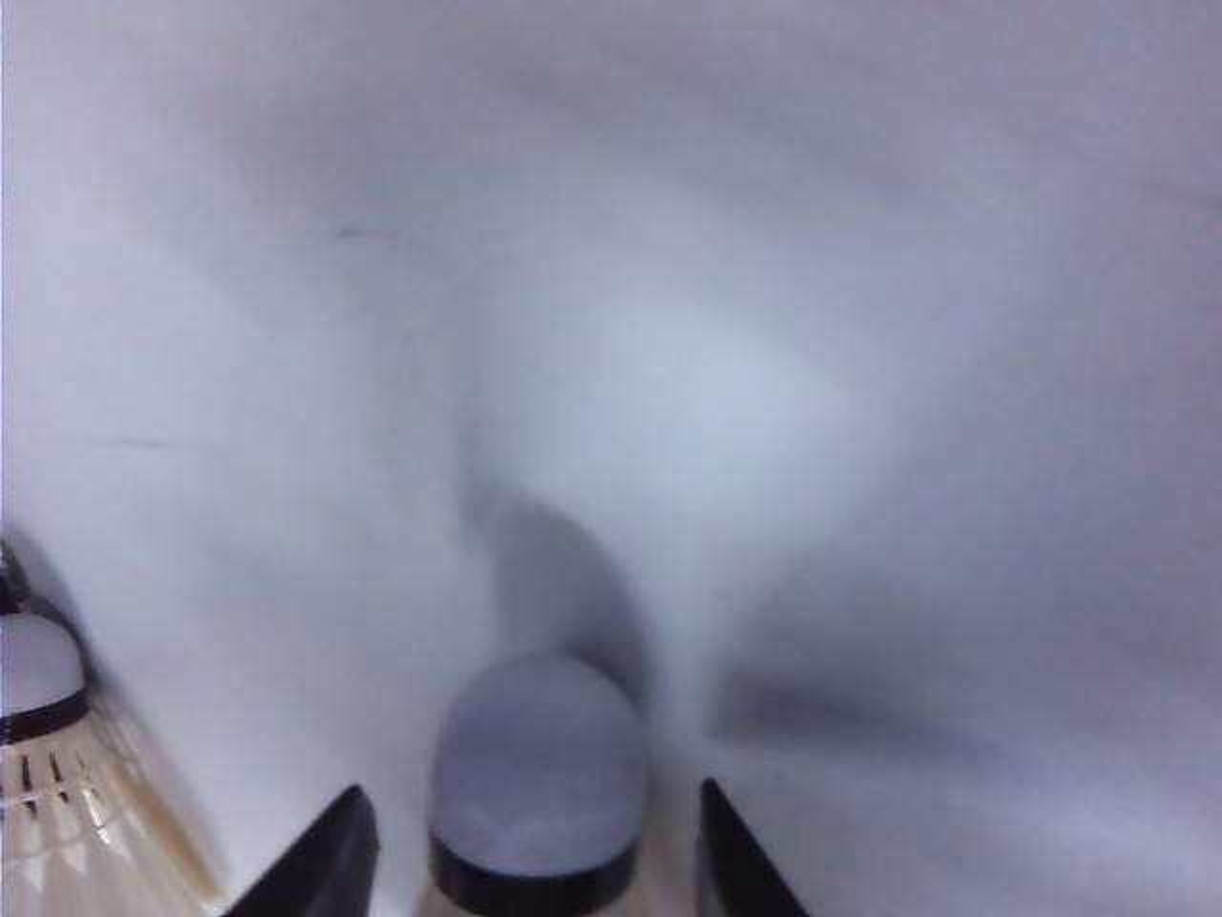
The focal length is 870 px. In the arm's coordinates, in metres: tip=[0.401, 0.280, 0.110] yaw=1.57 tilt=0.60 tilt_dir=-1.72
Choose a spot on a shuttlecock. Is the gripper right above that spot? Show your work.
Shuttlecock: pixel (537, 810)
Spot straight below the gripper: (540, 793)
Offset right in the image ≈ 0.001 m
Offset up in the image ≈ 0.000 m
Image right, in the arm's axes = (cos(yaw), sin(yaw)) = (cos(1.57), sin(1.57)) = (0.001, 1.000)
Image up, in the arm's axes = (-sin(yaw), cos(yaw)) = (-1.000, 0.001)
Move = offset right * image right + offset up * image up = 0.001 * (0.001, 1.000) + 0.000 * (-1.000, 0.001) = (0.000, 0.001) m
New position = tip + move = (0.401, 0.280) + (0.000, 0.001) = (0.401, 0.281) m
Distance to move = sqrt(0.000^2 + 0.001^2) = 0.001 m
Lined up (within 0.02 m)? 0.001 < 0.02, so yes
